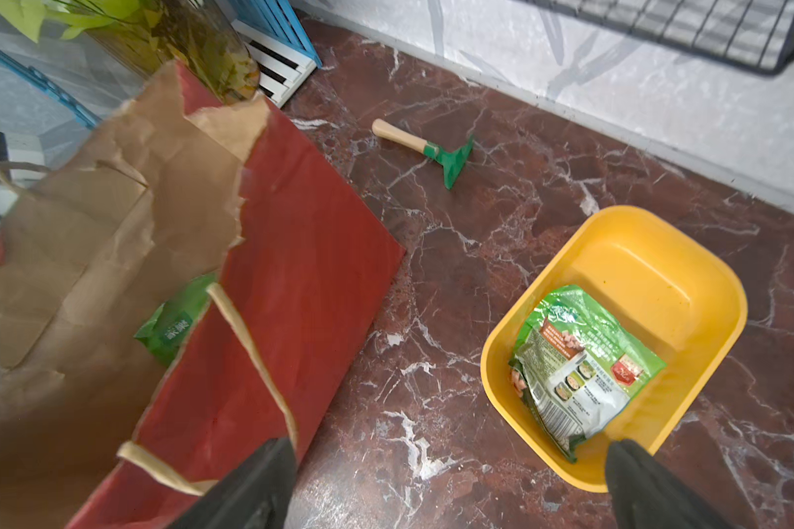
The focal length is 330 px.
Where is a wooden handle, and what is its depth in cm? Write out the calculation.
Position in the image: (384, 130)
Edges: (372, 124), (424, 148)
Size in pixels = √((424 - 372)² + (148 - 124)²) = 57 px
Actual size ≈ 8.6 cm
Distance from the camera = focal length · actual size / size in pixels = 330 · 8.6 / 57 = 49.8 cm
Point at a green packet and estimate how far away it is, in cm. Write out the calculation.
Position in the image: (584, 365)
Edges: (530, 410), (616, 319)
Size in pixels = √((616 - 530)² + (410 - 319)²) = 125 px
Actual size ≈ 12.7 cm
Distance from the camera = focal length · actual size / size in pixels = 330 · 12.7 / 125 = 33.5 cm
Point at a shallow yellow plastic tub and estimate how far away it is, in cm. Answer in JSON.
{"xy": [670, 290], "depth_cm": 37.4}
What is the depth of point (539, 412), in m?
0.34
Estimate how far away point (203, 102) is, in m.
0.24
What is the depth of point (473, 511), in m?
0.35
